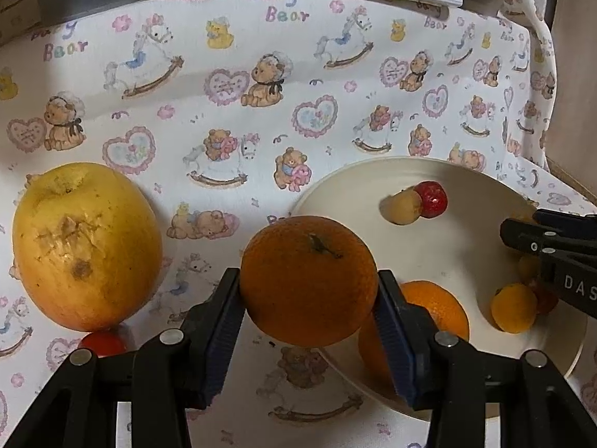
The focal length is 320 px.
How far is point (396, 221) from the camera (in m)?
0.21
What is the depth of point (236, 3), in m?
0.16
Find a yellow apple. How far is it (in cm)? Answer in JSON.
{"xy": [85, 244], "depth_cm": 11.1}
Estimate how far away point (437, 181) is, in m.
0.23
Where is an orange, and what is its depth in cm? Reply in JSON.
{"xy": [309, 279], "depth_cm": 9.6}
